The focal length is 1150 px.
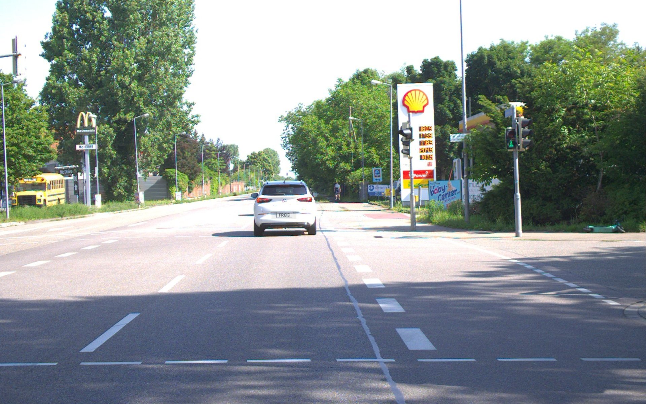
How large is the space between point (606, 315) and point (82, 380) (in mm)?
6668

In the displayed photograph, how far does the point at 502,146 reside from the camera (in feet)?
122

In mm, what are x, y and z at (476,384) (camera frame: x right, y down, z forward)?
(1202, 1432, 8904)

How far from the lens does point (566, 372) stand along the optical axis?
9503 millimetres

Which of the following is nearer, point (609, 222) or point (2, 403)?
point (2, 403)

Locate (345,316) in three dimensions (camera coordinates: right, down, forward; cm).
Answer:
(28, 136, 1325)

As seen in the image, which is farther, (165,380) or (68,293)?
(68,293)

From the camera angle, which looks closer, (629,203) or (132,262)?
(132,262)

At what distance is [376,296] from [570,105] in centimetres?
2137

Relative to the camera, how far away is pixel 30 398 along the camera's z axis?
8333 millimetres

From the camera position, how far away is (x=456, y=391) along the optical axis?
28.2 ft

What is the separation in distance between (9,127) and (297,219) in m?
40.8

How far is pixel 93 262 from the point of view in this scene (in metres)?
23.0

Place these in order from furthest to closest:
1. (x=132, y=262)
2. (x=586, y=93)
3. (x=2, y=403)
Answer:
(x=586, y=93), (x=132, y=262), (x=2, y=403)

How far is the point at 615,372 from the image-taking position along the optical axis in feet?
31.1

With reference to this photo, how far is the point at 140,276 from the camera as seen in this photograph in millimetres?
19391

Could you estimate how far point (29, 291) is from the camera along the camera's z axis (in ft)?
55.6

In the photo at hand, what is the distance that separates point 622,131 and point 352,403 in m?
28.6

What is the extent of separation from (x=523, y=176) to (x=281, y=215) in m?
9.13

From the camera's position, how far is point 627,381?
29.7ft

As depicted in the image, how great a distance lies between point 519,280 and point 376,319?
5.25 metres

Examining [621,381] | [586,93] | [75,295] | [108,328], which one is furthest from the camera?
[586,93]

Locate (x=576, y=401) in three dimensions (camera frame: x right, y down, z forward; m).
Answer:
(1.85, 1.47, 8.37)
